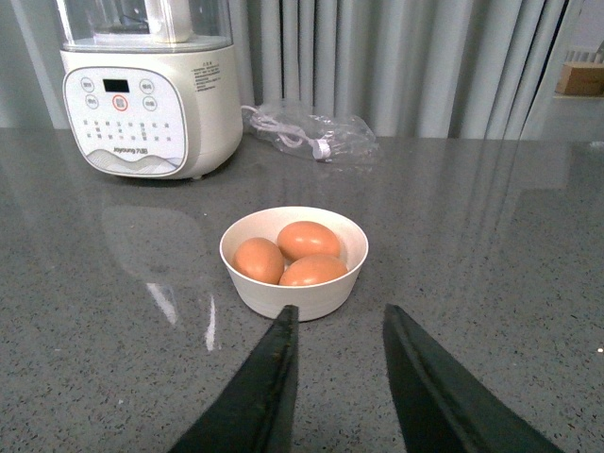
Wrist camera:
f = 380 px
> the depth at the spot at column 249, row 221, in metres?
About 0.335 m.
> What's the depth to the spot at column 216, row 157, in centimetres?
About 50.9 cm.
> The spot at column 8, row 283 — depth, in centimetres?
Around 33.1 cm.
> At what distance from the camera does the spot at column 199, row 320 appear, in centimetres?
It's roughly 29.3 cm from the lens.
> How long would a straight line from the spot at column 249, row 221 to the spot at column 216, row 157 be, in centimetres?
Estimated: 20.8 cm.
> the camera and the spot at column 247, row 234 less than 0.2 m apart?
Nope
